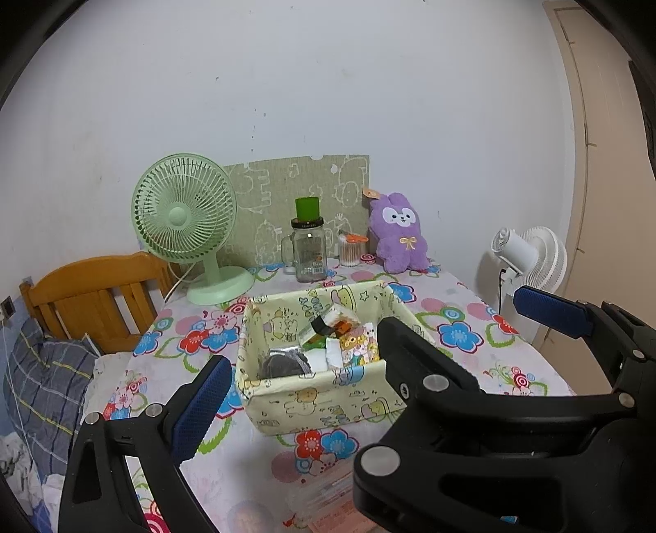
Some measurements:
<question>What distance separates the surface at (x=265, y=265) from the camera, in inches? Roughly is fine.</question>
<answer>27 inches</answer>
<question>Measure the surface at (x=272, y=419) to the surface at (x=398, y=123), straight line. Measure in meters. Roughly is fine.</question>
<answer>0.71 meters</answer>
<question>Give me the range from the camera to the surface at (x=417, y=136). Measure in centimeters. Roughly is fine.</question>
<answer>59 centimeters</answer>
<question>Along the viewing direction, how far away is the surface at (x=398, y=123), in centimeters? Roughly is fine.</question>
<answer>56 centimeters</answer>
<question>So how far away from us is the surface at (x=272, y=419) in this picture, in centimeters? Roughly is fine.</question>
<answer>22 centimeters</answer>
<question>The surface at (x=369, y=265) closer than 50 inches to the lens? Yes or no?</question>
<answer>yes</answer>
